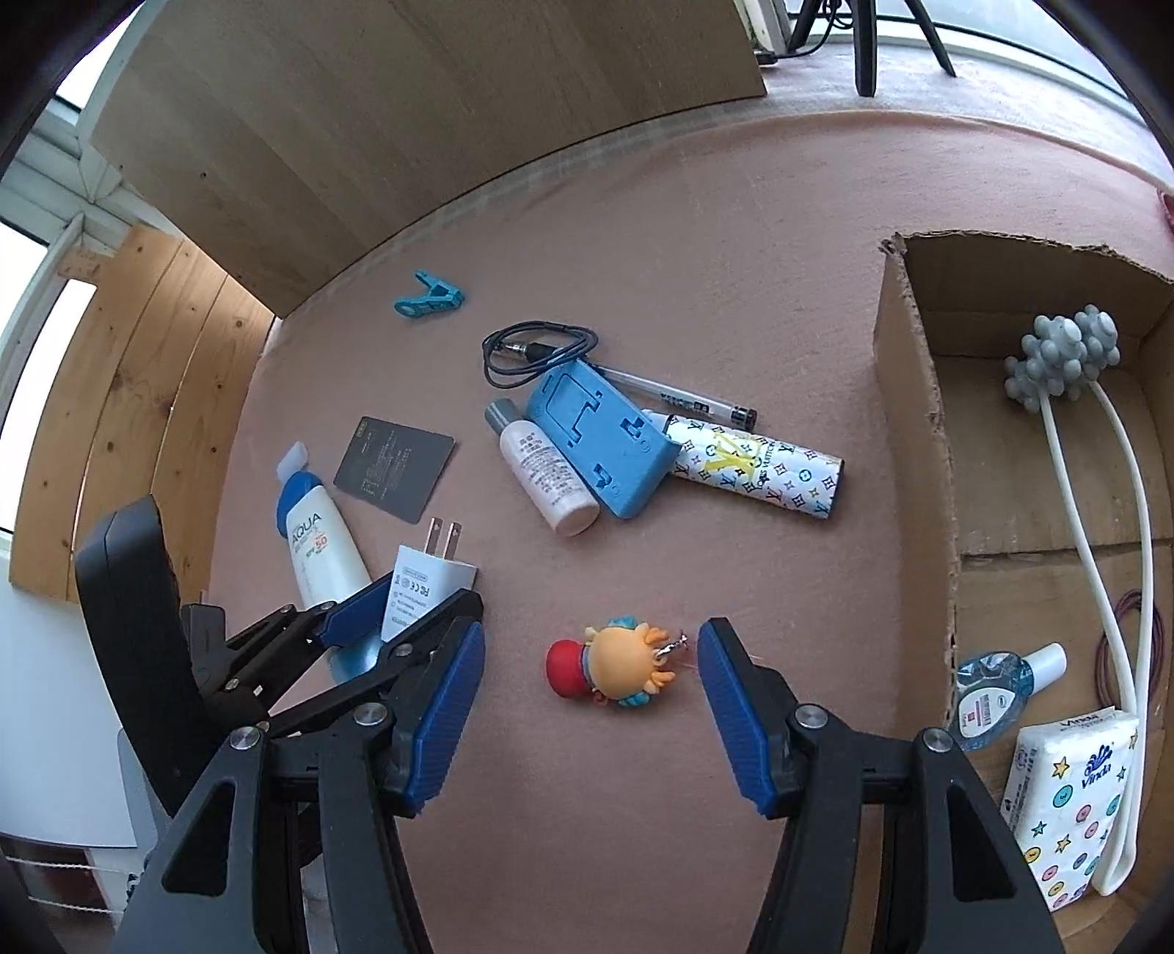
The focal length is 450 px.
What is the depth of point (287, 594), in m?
0.271
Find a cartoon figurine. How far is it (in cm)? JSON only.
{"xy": [617, 664], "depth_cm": 14.8}
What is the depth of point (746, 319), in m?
0.175
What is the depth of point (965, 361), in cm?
12.5
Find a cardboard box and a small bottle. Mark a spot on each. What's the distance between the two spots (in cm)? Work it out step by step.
Cardboard box: pixel (947, 296), depth ≈ 10.4 cm
Small bottle: pixel (536, 461), depth ≈ 18.0 cm
Offset in the image plane ≈ 15.2 cm
Depth offset = 18.0 - 10.4 = 7.6 cm
Distance = sqrt(offset in the image plane^2 + depth offset^2) = sqrt(15.2^2 + 7.6^2) = 17.0 cm
